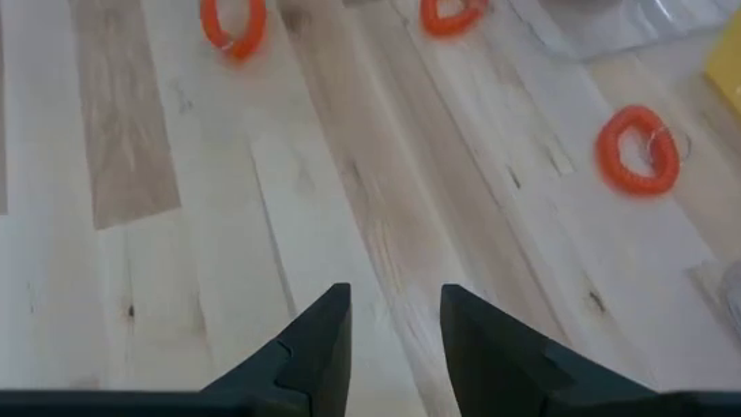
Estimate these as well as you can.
If the wrist turned the camera away from the red-orange spring keychain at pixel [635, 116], would it be turning right or left?
left
The red-orange spring keychain lands on which side, left or right, if the image is flipped top-to-bottom?
right
